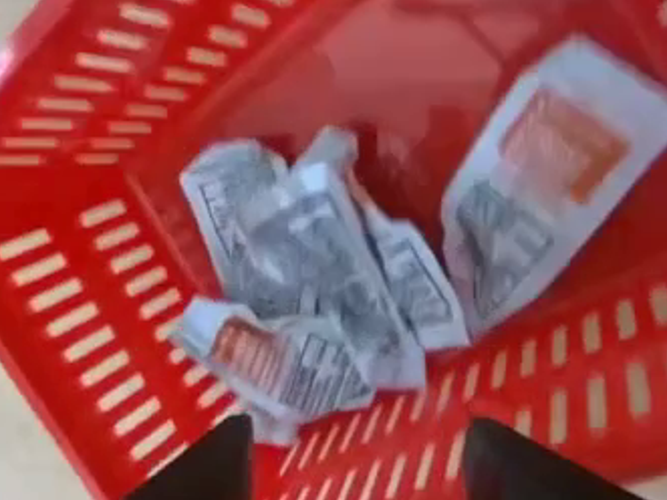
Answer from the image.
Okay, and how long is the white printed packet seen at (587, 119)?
close to 5.6 cm

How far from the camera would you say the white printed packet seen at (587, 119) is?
The depth is 13.2 cm.

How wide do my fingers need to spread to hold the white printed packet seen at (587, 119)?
I'd put it at 3.1 cm.

